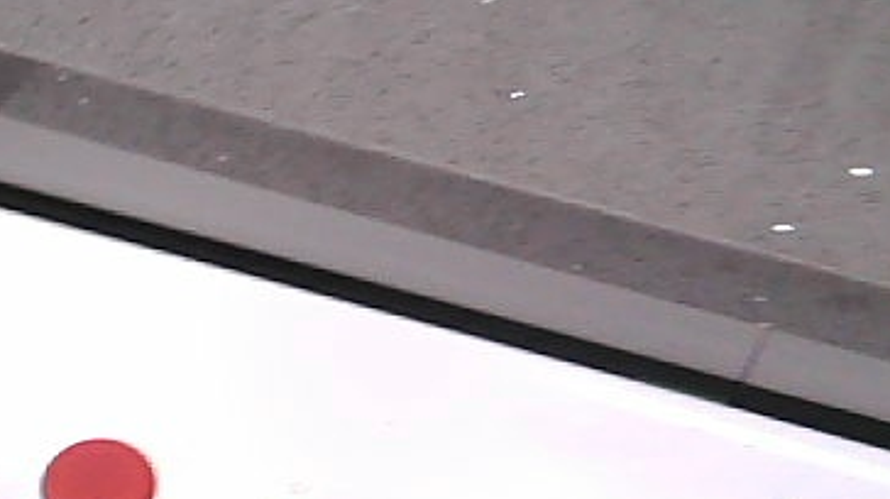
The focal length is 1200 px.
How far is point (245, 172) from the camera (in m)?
0.55
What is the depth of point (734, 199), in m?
0.53
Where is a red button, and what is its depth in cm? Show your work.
Pixel: (96, 487)
Endpoints: (42, 486), (155, 486)
Span in the image = 155 - 42 = 113 px
Physical span ≈ 3.7 cm
Distance = focal length · physical span / span in the image = 1200 · 3.7 / 113 = 39.3 cm
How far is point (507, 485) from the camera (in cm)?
51.9
